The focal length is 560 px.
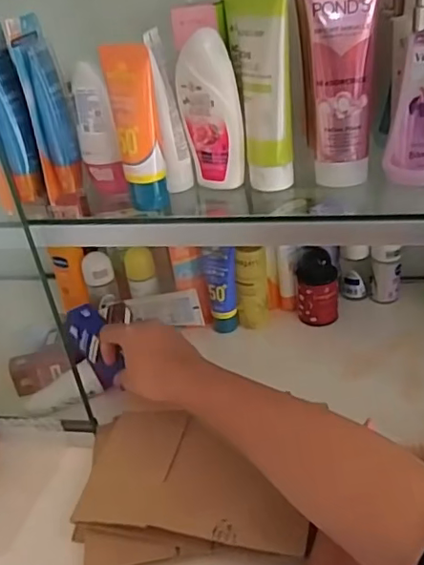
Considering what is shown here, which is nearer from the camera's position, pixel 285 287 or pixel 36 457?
pixel 36 457

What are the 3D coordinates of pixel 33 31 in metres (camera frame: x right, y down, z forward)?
(-0.149, -0.210, 0.481)

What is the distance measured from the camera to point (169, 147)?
0.473 meters

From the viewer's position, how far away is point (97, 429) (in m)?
0.578

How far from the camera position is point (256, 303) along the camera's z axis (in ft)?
2.327

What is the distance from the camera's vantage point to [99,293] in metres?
0.779

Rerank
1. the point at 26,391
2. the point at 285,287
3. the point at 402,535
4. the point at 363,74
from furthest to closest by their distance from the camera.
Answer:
the point at 285,287, the point at 26,391, the point at 363,74, the point at 402,535

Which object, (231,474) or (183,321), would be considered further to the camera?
(183,321)

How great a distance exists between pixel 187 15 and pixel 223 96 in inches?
3.14

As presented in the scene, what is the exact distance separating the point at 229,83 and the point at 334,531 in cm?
33.7

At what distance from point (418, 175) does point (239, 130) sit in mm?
154

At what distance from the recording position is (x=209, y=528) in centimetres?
44.2

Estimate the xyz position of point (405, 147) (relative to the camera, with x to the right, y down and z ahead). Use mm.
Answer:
(157, -110, 447)

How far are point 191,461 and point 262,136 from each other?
0.286 meters

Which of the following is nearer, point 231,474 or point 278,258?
point 231,474

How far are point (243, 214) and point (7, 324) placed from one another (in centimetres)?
41.6

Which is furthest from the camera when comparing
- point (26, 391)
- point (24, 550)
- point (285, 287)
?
point (285, 287)

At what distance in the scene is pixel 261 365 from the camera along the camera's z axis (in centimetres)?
80.9

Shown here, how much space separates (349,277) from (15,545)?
0.498 metres

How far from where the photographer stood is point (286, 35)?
0.415 metres

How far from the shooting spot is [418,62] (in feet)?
1.321

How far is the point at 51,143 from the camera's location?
19.35 inches

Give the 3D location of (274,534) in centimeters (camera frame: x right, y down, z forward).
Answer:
(4.9, 19.8, 43.3)
